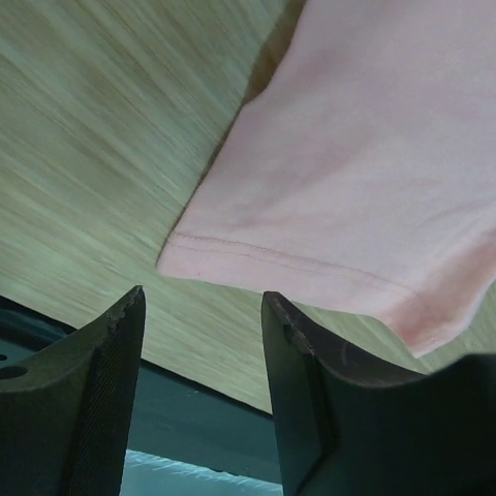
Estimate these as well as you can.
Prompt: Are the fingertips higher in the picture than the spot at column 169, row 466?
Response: Yes.

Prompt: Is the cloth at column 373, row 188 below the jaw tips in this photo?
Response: No.

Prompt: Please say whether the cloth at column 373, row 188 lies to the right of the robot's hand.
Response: Yes.

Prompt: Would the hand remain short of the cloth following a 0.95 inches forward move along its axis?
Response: Yes.

